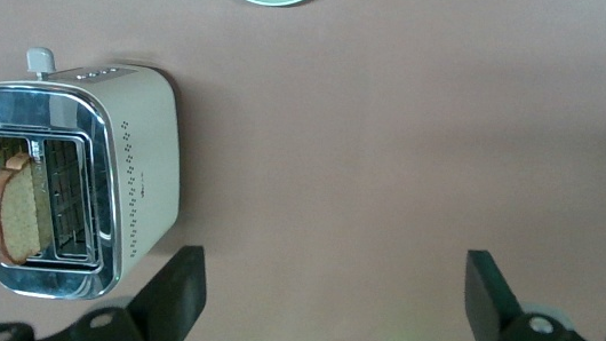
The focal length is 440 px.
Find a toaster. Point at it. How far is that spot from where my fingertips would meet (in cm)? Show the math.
Where the fingertips would meet: at (336, 274), depth ≈ 16.4 cm
Toaster: at (97, 127), depth ≈ 45.7 cm
Forward = object depth − fingertip depth = 45.7 − 16.4 = 29.3 cm
Right of the fingertips ≈ -26.6 cm
Down from the fingertips ≈ -4.1 cm
Distance = √(forward² + right² + down²) = √(29.3² + (-26.6)² + (-4.1)²) = 39.8 cm
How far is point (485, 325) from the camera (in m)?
0.125
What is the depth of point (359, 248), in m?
0.675
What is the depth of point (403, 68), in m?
0.613
